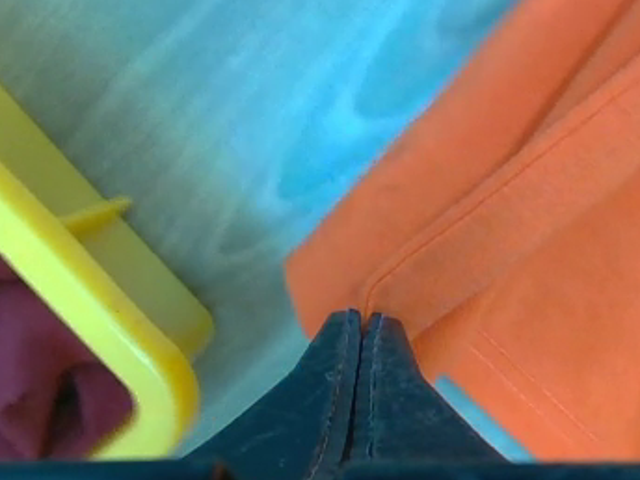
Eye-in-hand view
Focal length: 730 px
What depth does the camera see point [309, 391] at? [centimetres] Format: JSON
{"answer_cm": 9.9}
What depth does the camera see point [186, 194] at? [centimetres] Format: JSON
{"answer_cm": 23.7}
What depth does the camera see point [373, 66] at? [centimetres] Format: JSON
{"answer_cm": 21.3}
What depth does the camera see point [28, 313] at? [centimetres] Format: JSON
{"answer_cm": 19.6}
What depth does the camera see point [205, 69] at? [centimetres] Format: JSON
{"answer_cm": 22.6}
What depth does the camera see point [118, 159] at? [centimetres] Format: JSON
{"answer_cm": 24.0}
